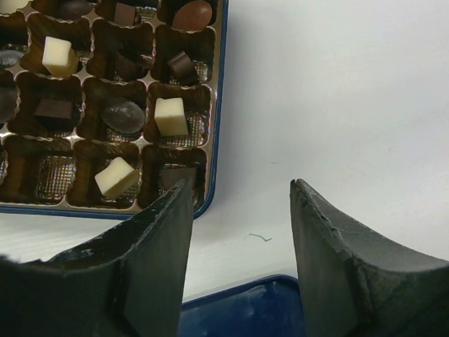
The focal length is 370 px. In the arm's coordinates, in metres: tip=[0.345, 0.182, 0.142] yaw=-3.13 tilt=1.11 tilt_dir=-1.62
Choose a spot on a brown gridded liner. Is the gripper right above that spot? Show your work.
Brown gridded liner: pixel (13, 165)
Going straight down, the gripper lands at: (222, 204)
Offset right in the picture ~ -0.140 m
Offset up in the picture ~ 0.022 m
Picture right, in the arm's axes = (cos(yaw), sin(yaw)) = (cos(-3.13), sin(-3.13)) = (-1.000, -0.012)
Picture up, in the arm's axes = (-sin(yaw), cos(yaw)) = (0.012, -1.000)
Move = offset right * picture right + offset up * picture up = -0.140 * (-1.000, -0.012) + 0.022 * (0.012, -1.000) = (0.140, -0.020) m
New position = tip + move = (0.345, 0.182) + (0.140, -0.020) = (0.485, 0.162) m
Distance to move = sqrt(0.140**2 + (-0.020)**2) = 0.141 m
Lined up (within 0.02 m)? 0.141 >= 0.02, so no
